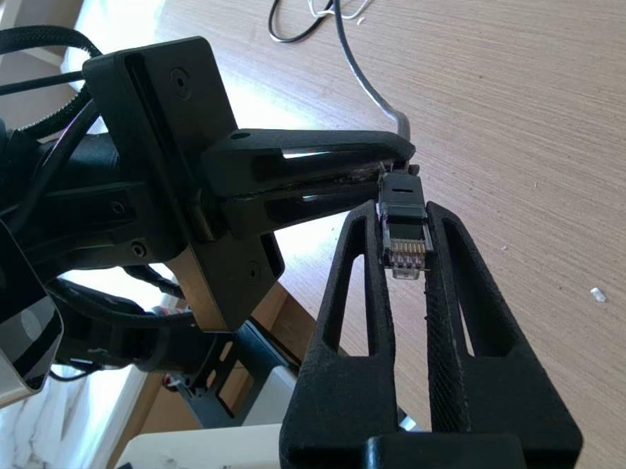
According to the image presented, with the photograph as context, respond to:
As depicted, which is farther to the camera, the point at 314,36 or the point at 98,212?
the point at 314,36

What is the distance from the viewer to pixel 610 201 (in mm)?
302

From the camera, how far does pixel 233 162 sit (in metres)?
0.157

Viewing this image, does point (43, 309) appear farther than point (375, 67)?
No

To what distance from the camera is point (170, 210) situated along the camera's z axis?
160mm

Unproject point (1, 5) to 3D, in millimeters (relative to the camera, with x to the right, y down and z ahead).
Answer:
(-1262, -933, 1975)

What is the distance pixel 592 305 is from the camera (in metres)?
0.300

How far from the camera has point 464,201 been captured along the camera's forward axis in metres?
0.392

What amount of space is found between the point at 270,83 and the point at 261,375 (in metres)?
0.414

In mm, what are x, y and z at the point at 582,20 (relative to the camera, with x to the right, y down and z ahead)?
(216, -173, 338)

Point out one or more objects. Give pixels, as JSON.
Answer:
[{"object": "ethernet cable", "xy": [405, 240]}]

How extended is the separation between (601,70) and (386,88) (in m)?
0.224

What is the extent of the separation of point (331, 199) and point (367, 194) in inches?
0.51

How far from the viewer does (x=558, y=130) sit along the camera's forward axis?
1.113ft

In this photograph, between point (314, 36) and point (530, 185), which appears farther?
point (314, 36)

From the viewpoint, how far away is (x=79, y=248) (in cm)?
17.4

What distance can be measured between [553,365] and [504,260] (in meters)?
0.088

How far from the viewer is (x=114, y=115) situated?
0.153 meters
